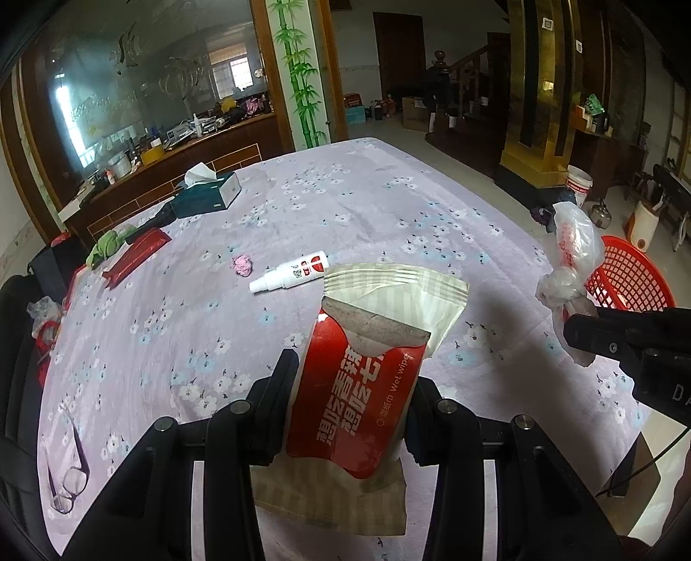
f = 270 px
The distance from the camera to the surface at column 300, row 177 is 55.0 centimetres.
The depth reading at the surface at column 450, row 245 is 33.2 centimetres.
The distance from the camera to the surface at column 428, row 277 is 10.5 centimetres.
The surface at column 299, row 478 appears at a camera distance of 7.7 centimetres.
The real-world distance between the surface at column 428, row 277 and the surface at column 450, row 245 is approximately 25.6 centimetres.
